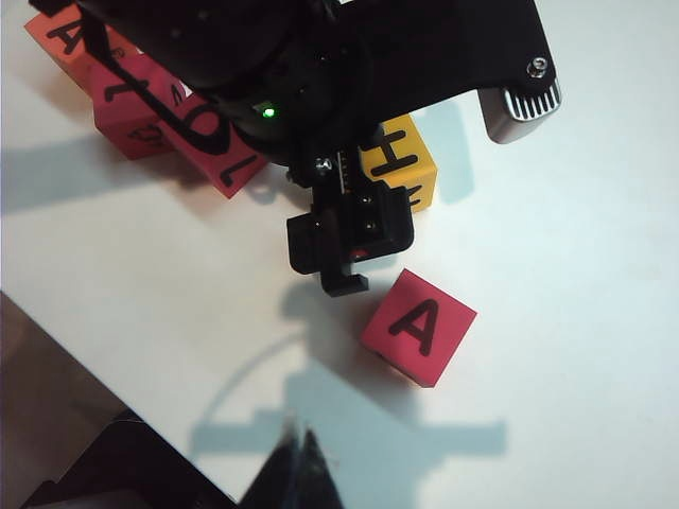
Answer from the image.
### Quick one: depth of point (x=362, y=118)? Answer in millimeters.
190 mm

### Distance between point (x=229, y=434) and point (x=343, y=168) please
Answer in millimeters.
204 mm

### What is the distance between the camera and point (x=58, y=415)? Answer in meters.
1.050 m

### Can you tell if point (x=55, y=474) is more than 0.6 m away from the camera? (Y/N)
Y

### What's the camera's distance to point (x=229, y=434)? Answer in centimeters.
31.6 cm

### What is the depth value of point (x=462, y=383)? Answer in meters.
0.319 m

